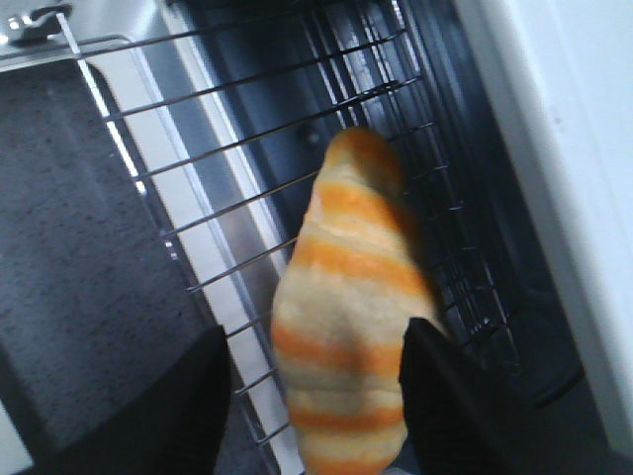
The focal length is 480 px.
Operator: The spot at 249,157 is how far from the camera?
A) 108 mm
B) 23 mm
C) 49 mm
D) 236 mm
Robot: D)
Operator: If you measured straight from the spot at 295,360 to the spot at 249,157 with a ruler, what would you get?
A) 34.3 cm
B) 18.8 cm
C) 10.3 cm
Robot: C)
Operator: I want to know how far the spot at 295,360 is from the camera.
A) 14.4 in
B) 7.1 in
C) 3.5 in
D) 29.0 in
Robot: B)
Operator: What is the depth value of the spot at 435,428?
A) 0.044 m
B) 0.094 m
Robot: B)
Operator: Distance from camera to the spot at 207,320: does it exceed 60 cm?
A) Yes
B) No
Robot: B)
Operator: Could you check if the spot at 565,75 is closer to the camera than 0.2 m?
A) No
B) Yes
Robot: B)
